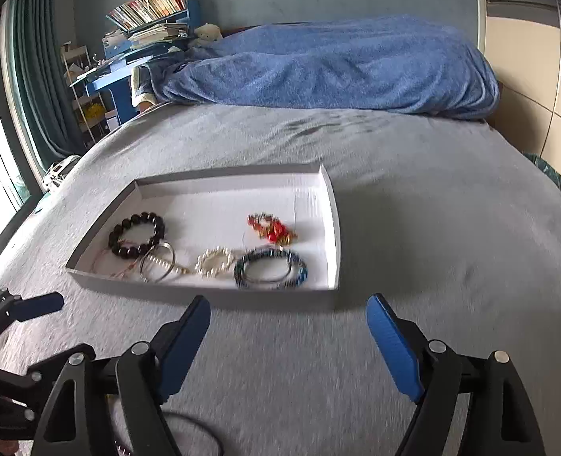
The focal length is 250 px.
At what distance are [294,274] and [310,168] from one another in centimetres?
15.2

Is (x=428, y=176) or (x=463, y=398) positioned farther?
(x=428, y=176)

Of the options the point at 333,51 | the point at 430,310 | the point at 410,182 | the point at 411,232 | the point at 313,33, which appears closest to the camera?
the point at 430,310

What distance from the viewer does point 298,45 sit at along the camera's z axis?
2.522 ft

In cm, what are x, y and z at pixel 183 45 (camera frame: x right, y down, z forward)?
(-59.1, -111.0, 109.2)

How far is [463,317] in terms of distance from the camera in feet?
0.54

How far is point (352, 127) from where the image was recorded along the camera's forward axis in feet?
1.68

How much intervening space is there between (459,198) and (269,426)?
0.37 m

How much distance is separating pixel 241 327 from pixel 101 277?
14.5 centimetres

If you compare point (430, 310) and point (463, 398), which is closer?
point (463, 398)

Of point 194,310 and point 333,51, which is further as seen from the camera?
point 333,51

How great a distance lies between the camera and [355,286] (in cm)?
20.6

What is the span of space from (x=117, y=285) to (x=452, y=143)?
673mm

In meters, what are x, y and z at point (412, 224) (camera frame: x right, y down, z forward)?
(0.156, -0.006, 0.261)

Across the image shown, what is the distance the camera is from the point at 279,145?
1.440 feet

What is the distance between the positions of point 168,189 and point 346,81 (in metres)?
0.64

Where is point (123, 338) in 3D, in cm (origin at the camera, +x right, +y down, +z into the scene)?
(-14.7, 10.1, 17.6)

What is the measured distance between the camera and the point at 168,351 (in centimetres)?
7.1

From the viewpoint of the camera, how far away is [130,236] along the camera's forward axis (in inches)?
11.05

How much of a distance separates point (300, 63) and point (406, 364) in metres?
0.85

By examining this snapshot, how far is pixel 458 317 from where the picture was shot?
0.540 ft

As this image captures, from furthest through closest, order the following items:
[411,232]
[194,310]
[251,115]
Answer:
1. [251,115]
2. [411,232]
3. [194,310]

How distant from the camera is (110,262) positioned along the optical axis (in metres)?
0.25
